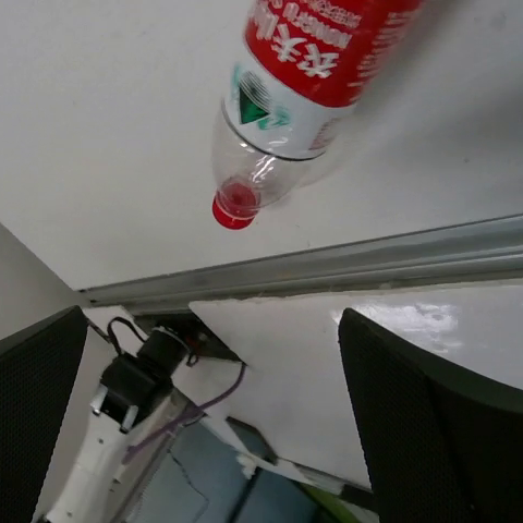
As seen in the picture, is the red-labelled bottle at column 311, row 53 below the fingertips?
No
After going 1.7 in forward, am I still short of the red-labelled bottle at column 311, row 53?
Yes
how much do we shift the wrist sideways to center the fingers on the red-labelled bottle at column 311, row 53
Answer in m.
0.037 to the right
